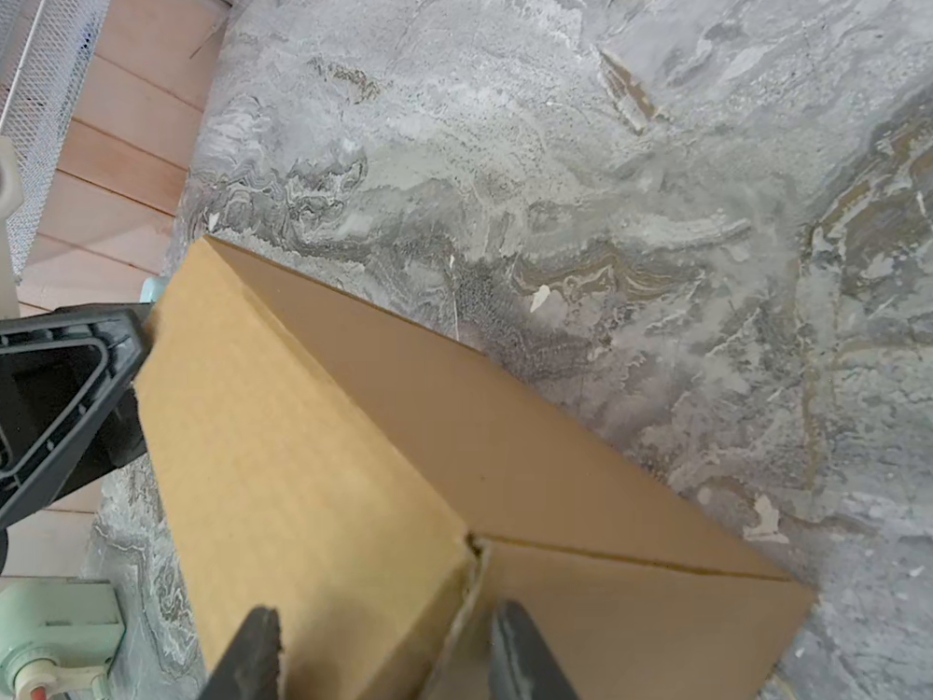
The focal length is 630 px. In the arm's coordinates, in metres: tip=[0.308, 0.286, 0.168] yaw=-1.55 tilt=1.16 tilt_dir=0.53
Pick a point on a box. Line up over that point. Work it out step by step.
Box: at (380, 490)
Where the gripper would land: (394, 643)
Offset right in the picture ≈ -0.004 m
Offset up in the picture ≈ 0.021 m
Picture right, in the arm's axes = (cos(yaw), sin(yaw)) = (cos(-1.55), sin(-1.55)) = (0.021, -1.000)
Picture up, in the arm's axes = (-sin(yaw), cos(yaw)) = (1.000, 0.021)
Move = offset right * picture right + offset up * picture up = -0.004 * (0.021, -1.000) + 0.021 * (1.000, 0.021) = (0.021, 0.004) m
New position = tip + move = (0.308, 0.286) + (0.021, 0.004) = (0.329, 0.290) m
Distance to move = sqrt(0.021^2 + 0.004^2) = 0.021 m
Already lined up (within 0.02 m)? 0.021 >= 0.02, so no
